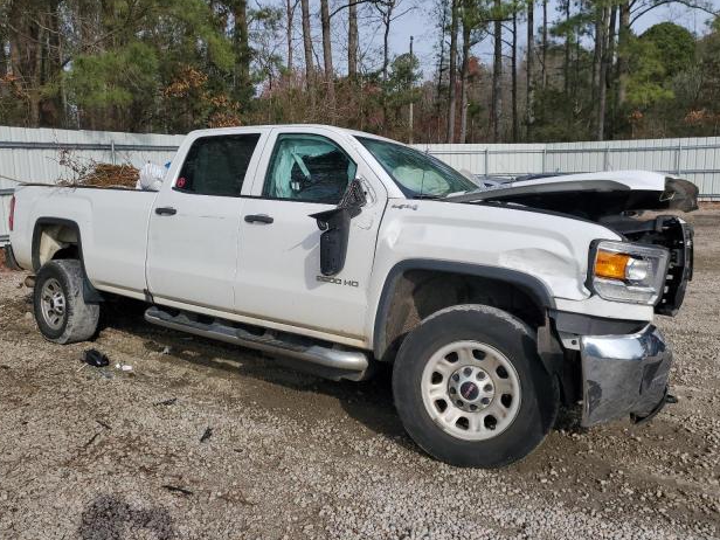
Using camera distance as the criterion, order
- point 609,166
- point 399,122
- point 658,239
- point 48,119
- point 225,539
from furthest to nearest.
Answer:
point 399,122 → point 609,166 → point 48,119 → point 658,239 → point 225,539

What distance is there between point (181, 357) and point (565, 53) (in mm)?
39758

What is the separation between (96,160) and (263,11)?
13.5 metres

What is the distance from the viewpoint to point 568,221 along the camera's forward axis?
3265 millimetres

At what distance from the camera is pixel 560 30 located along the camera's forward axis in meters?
28.8

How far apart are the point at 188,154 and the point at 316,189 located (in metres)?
1.39

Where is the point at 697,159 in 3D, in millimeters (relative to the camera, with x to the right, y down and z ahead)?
(11480, -3761, 21545)

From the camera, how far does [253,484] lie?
3428 mm

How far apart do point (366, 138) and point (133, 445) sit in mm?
2536

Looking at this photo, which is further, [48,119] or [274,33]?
[274,33]

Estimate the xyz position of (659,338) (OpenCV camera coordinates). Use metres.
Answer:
(1.63, 0.37, 3.45)

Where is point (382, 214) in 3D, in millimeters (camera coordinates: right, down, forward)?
(137, -334, 3806)

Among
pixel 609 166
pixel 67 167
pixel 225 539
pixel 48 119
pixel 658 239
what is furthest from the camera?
pixel 609 166

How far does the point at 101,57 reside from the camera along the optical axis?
1395 centimetres

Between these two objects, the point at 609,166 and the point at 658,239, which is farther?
the point at 609,166

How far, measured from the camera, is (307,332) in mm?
4149

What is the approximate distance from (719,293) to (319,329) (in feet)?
20.5

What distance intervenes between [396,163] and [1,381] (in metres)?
3.58

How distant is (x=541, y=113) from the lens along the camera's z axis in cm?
3551

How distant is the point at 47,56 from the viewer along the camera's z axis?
16262mm

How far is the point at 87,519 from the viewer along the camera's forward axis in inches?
121

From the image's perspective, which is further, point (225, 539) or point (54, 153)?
point (54, 153)

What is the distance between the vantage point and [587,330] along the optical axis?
126 inches
